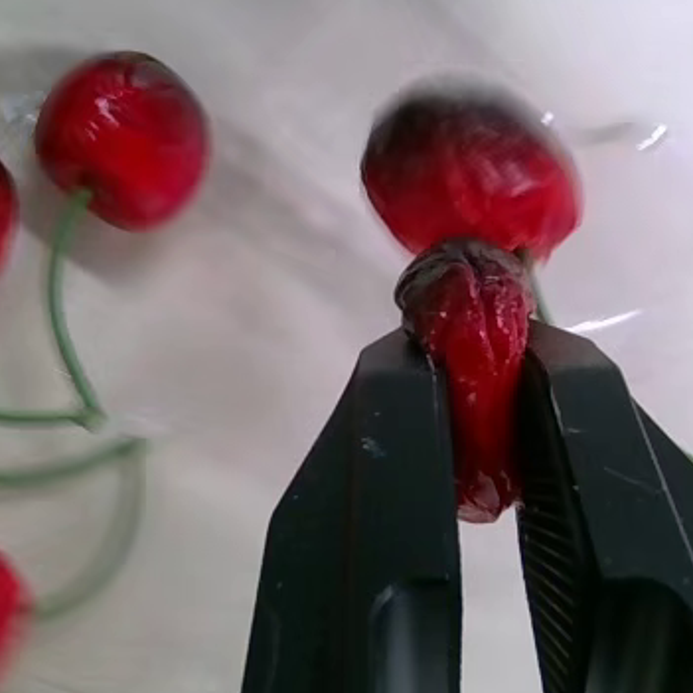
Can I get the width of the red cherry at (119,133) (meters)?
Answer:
I'd put it at 0.029 meters.
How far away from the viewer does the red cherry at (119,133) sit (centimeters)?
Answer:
Roughly 13.1 centimeters from the viewpoint.
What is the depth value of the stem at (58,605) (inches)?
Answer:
Its depth is about 5.4 inches.
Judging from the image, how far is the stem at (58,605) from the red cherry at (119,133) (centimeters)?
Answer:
That's roughly 8.5 centimeters.
